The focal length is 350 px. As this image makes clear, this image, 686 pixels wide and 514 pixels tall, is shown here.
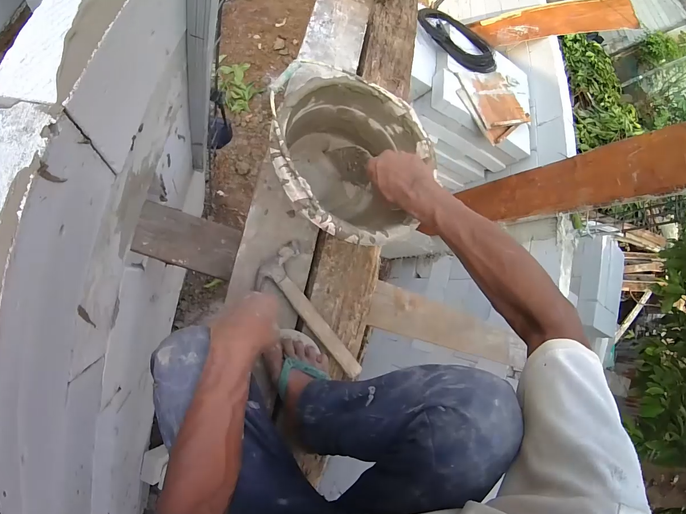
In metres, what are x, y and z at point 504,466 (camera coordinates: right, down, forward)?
(0.154, 0.181, 0.249)

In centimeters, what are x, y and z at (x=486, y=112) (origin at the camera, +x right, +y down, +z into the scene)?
(67.8, -66.0, 142.2)

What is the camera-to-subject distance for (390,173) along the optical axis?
480 mm

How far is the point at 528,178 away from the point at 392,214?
1352mm

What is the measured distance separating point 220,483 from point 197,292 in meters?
2.049

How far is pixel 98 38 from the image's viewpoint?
7.22 inches

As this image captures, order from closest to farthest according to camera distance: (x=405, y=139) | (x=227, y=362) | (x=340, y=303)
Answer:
(x=227, y=362), (x=405, y=139), (x=340, y=303)

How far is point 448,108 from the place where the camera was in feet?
4.578

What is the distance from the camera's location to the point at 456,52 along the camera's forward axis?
1.378 meters

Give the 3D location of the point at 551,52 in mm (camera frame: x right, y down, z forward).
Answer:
(1255, -1167, 1500)

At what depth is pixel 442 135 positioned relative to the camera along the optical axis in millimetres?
1668

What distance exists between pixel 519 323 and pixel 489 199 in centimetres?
164.3

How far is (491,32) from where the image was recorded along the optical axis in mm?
1812

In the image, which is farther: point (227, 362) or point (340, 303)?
point (340, 303)

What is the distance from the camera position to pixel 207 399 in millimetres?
341

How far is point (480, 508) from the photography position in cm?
20.8

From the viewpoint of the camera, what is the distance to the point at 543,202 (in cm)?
142.4

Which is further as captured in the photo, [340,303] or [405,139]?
[340,303]

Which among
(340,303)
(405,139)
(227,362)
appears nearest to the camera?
(227,362)

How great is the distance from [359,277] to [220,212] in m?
1.824

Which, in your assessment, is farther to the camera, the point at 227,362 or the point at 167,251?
the point at 167,251

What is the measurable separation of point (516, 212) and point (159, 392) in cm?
164.6

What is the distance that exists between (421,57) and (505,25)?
36.03 inches
